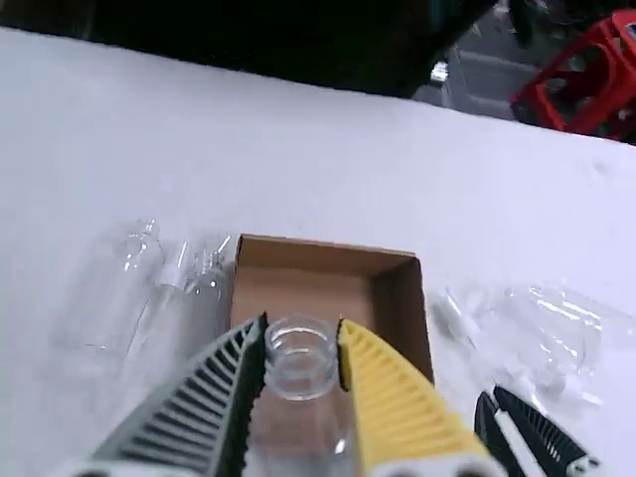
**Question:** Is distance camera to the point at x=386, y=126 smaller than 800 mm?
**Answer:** Yes.

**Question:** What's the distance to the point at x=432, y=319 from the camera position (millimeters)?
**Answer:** 427 mm.

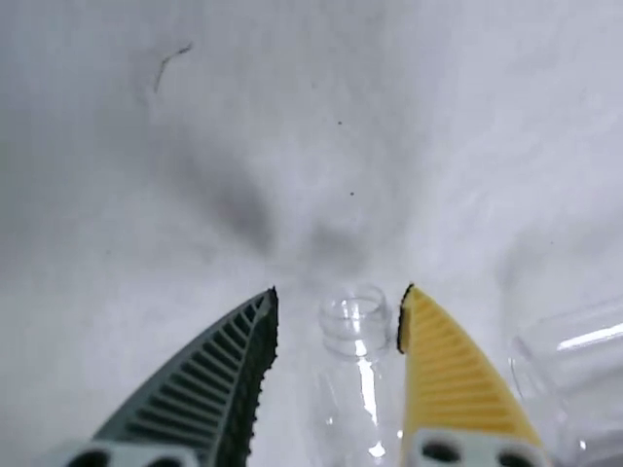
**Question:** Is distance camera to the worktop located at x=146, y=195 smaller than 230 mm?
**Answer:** Yes.

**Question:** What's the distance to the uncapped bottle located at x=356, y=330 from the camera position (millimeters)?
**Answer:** 146 mm.

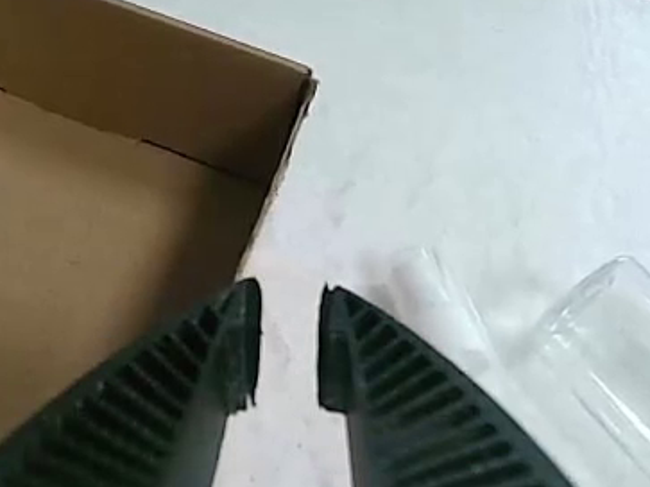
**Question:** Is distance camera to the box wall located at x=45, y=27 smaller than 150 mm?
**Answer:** No.

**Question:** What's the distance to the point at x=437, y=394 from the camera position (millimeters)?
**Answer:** 113 mm.

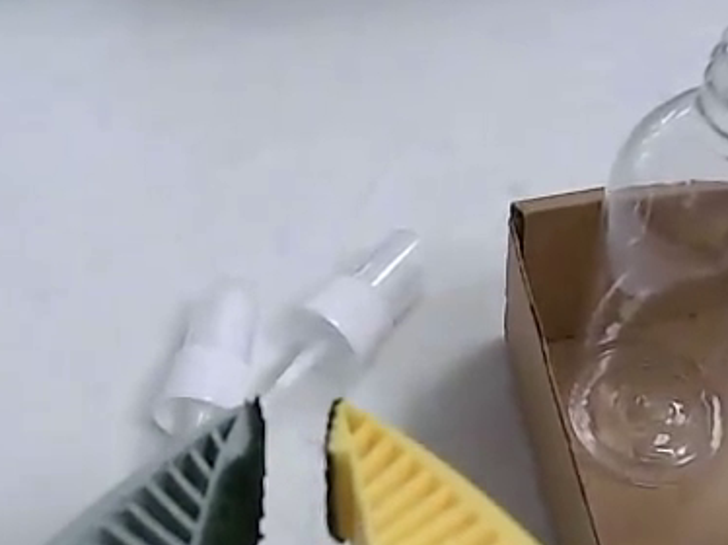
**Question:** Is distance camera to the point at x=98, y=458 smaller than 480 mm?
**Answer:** Yes.

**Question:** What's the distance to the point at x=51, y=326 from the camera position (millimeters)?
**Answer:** 268 mm.

